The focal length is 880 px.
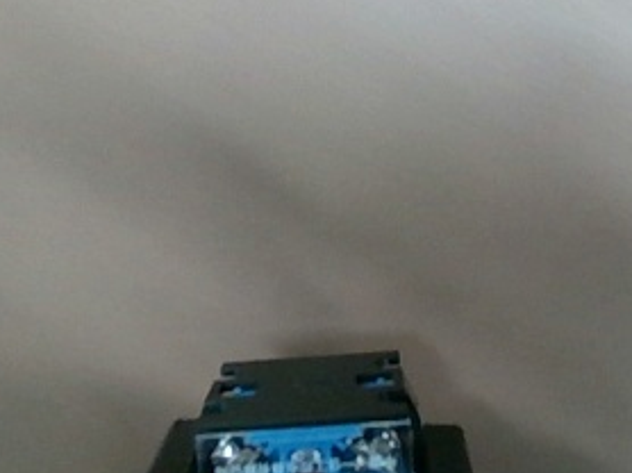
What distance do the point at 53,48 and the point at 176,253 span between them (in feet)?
0.171

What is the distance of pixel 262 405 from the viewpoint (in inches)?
5.78

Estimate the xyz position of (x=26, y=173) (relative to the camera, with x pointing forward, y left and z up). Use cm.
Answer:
(20.1, 6.5, 1.4)

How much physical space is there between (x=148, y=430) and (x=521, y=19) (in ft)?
0.410

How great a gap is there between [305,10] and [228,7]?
16mm

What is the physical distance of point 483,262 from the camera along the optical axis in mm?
184

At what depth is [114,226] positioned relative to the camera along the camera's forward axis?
0.655 ft

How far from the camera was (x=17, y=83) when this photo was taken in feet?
0.642

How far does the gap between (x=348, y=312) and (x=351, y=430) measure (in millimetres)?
59

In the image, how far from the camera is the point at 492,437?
19.3 centimetres

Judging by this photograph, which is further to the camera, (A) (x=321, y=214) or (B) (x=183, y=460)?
(A) (x=321, y=214)

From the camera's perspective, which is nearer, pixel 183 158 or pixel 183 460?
pixel 183 460

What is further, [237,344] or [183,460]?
[237,344]

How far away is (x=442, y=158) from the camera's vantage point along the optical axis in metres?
0.180

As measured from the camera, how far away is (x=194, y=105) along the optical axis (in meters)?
0.188

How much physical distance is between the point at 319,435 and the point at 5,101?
0.361 ft

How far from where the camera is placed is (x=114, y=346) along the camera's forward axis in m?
0.208

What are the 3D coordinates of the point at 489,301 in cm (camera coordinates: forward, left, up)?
(18.6, -3.7, -1.3)

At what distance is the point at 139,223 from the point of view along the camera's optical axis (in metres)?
0.198

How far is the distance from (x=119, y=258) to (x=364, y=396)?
0.078m

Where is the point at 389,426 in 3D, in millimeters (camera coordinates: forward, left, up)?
(137, -11, -28)
